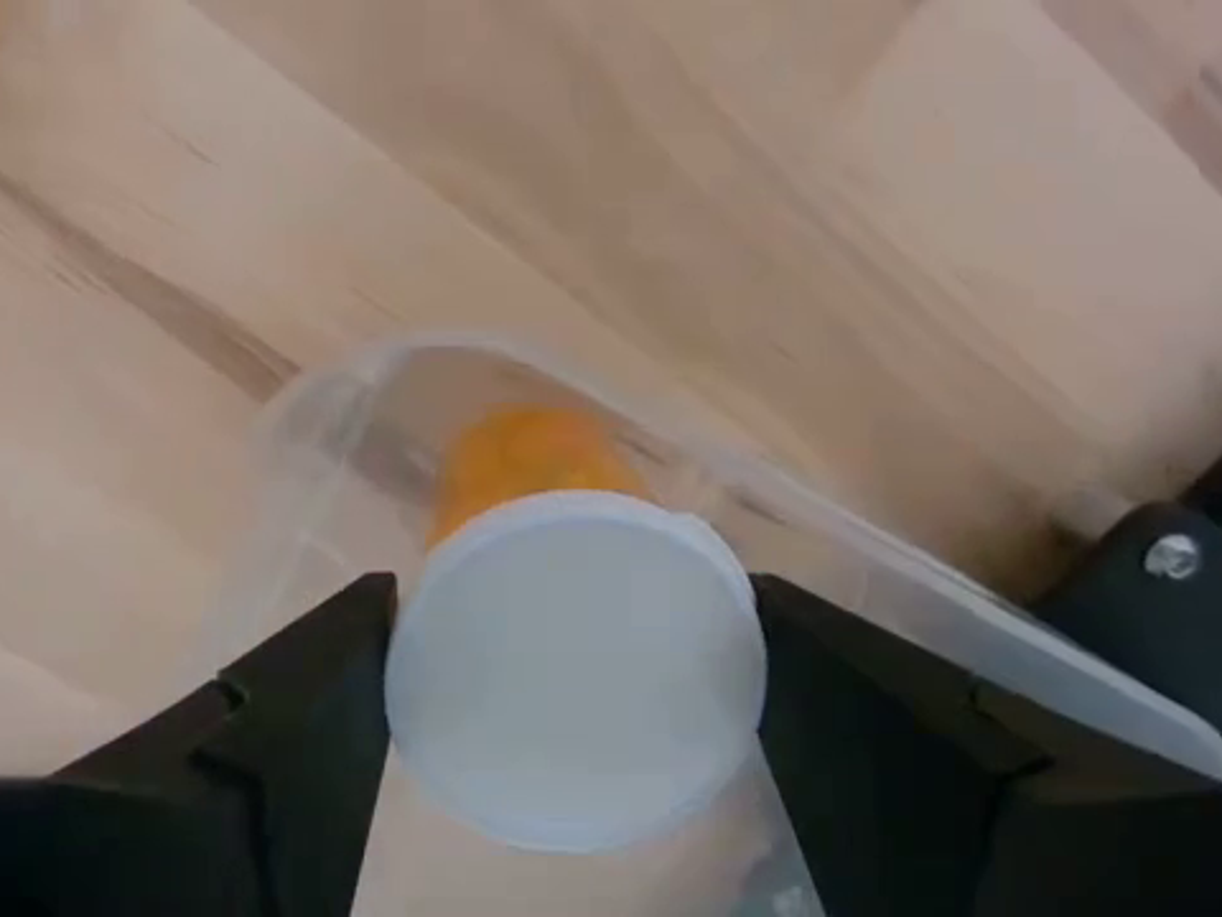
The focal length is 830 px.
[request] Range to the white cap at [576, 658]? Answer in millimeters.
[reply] 90 mm
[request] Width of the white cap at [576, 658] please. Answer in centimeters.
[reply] 4.2 cm
